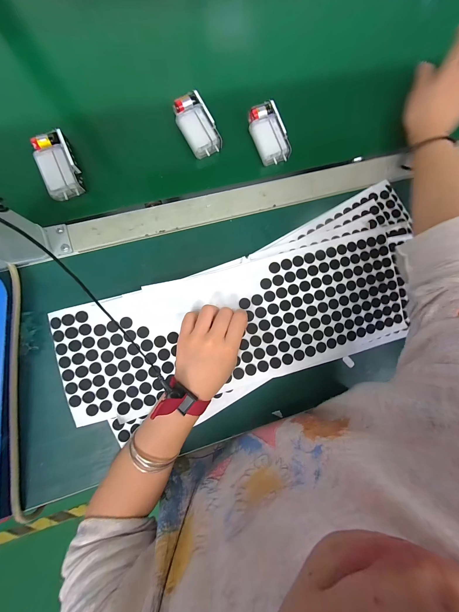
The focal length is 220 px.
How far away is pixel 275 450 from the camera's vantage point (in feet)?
0.828

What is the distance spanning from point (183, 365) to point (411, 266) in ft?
0.895

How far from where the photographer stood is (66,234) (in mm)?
295

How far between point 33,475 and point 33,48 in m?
0.754

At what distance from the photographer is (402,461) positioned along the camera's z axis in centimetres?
17.1

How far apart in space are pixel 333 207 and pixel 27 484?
0.556 m

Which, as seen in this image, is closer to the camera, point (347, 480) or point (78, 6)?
point (347, 480)

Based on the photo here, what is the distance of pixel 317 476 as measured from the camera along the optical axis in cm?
20.6

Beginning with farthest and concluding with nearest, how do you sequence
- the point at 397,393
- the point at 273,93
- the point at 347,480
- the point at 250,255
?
the point at 273,93 > the point at 250,255 > the point at 397,393 > the point at 347,480

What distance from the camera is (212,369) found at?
0.244 meters

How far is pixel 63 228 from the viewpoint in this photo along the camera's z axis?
11.60 inches

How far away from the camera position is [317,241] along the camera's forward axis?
31.7 cm

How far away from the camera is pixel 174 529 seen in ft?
0.758

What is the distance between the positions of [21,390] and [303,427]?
1.142 feet

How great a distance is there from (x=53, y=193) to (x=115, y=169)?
488mm

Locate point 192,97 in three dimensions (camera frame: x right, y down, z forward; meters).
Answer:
(-0.051, -0.282, 0.305)

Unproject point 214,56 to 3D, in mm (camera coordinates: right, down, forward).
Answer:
(-39, -661, 597)

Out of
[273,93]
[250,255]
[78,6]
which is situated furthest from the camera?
[273,93]

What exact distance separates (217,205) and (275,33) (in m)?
0.585

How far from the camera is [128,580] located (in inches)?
7.68

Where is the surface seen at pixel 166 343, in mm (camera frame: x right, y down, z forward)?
(-79, 47, 283)

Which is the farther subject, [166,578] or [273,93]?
[273,93]

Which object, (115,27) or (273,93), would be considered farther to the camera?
(273,93)
